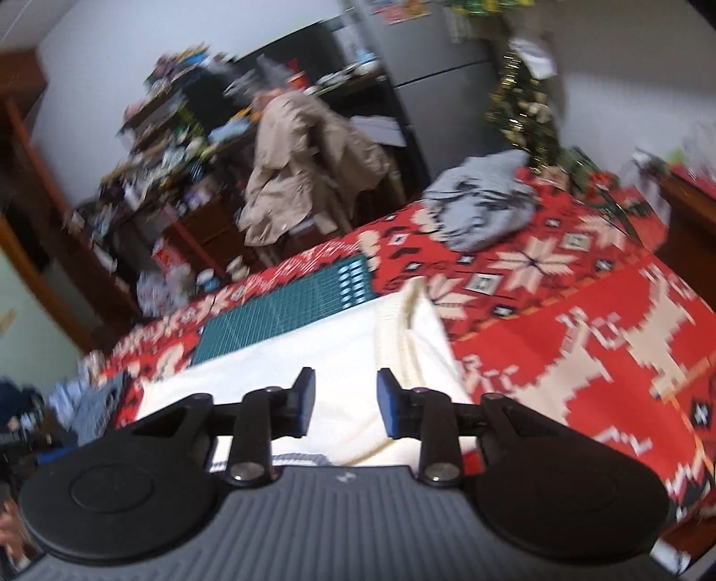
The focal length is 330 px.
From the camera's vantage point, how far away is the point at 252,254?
198.2cm

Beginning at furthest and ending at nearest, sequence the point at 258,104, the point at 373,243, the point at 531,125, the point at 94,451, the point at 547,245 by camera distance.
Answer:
1. the point at 258,104
2. the point at 531,125
3. the point at 373,243
4. the point at 547,245
5. the point at 94,451

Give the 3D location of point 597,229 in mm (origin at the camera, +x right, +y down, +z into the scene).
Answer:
(300, -77, 304)

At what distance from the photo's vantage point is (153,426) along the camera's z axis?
6.8cm

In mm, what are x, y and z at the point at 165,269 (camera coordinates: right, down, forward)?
(-1267, -177, 2123)

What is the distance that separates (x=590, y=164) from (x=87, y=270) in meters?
3.194

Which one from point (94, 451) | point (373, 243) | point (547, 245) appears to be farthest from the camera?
point (373, 243)

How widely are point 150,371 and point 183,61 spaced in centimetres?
182.0

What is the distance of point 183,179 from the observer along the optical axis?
5.744ft

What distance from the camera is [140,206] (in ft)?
5.937

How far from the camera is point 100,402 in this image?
43.7 centimetres

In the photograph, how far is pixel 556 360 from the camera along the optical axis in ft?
0.744

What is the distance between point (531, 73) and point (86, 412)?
1.682 m

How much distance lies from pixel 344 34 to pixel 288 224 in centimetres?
144.3

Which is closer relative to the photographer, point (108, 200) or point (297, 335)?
point (297, 335)

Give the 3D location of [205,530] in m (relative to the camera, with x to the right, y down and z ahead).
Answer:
(-0.021, 0.036, 0.039)

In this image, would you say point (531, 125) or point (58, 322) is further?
point (58, 322)

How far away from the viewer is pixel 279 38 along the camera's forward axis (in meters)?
1.500

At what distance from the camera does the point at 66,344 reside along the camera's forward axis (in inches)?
59.11

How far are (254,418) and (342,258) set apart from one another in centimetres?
44.8

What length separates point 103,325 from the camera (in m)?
2.663

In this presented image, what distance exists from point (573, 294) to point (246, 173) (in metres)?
1.880

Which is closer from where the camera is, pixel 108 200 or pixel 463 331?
pixel 463 331
